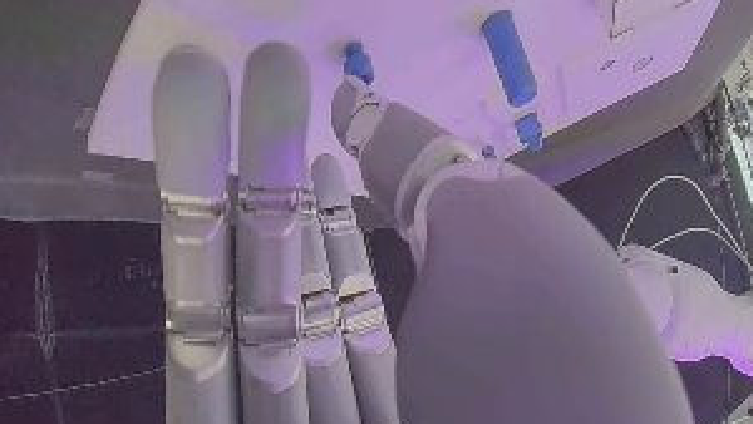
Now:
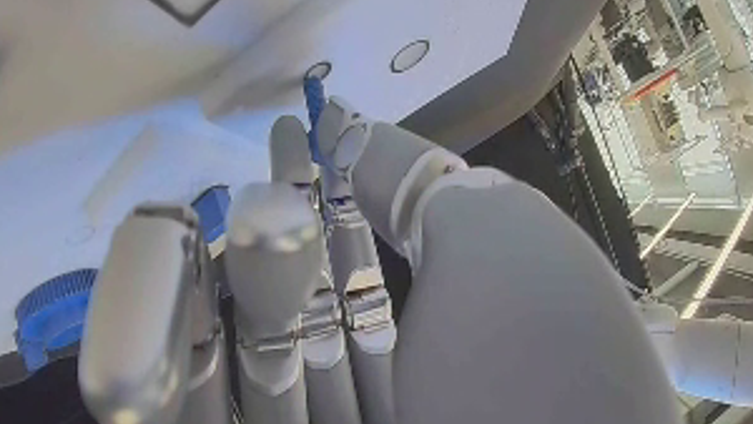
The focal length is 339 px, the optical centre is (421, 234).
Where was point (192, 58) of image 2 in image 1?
[577, 42]
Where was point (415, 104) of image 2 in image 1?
[627, 94]
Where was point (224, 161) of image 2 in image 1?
[547, 97]
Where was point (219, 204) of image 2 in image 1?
[539, 120]
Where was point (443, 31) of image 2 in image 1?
[657, 53]
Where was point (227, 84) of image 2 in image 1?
[578, 57]
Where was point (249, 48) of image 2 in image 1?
[595, 45]
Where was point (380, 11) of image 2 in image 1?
[639, 40]
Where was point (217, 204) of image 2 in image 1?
[537, 119]
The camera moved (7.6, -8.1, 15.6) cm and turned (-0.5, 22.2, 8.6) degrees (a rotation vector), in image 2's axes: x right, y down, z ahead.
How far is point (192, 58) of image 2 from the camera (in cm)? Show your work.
Same point in image 1: (577, 42)
Lens distortion: too large to triangulate
Estimated depth ~ 8.5 cm
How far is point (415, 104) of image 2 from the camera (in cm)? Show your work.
Same point in image 1: (627, 94)
Lens distortion: too large to triangulate
Estimated depth ~ 24.0 cm
